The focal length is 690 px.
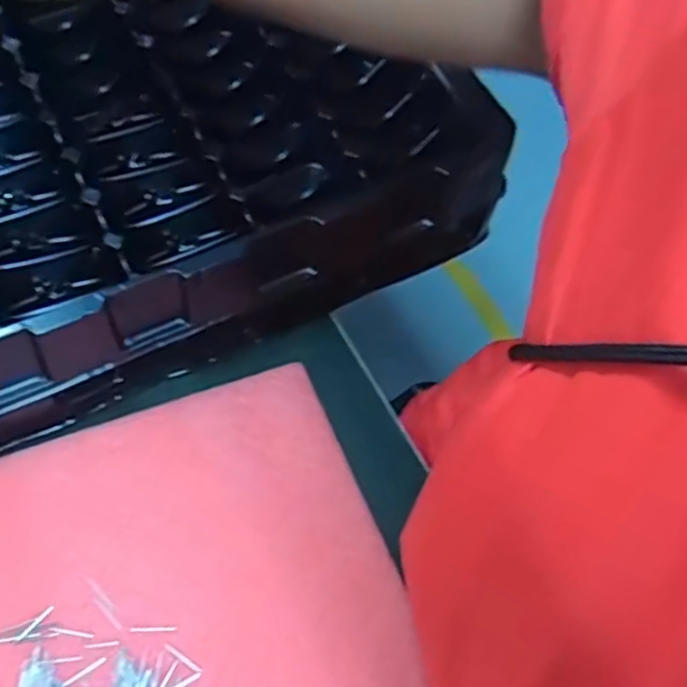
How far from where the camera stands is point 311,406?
15.60 inches

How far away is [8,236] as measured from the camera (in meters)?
0.361

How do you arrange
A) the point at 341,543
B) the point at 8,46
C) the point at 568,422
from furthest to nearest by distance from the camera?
the point at 8,46
the point at 341,543
the point at 568,422

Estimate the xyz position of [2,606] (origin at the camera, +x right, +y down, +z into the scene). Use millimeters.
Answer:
(-167, 128, 308)

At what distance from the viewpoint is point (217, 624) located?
324mm

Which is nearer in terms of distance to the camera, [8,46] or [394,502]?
[394,502]

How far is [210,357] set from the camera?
0.407 metres

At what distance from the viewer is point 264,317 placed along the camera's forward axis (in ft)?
1.380

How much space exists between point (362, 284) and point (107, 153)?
0.167 meters

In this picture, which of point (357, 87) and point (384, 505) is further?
point (357, 87)

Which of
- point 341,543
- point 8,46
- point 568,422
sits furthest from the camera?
point 8,46

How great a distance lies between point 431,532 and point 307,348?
0.187 m

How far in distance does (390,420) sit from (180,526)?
0.137 metres

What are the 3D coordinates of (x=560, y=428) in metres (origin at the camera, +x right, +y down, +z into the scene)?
(0.064, 0.027, 0.216)

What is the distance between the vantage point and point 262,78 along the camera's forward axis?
0.461 meters

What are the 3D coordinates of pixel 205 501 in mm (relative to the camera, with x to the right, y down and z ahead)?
(-73, 84, 352)

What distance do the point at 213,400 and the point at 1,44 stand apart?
24.8 cm

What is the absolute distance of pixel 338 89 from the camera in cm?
45.2

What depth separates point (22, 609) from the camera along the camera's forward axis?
30.9cm

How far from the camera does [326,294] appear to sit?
43.5 cm

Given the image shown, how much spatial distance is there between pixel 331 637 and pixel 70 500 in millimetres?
151

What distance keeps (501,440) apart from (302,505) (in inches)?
6.08
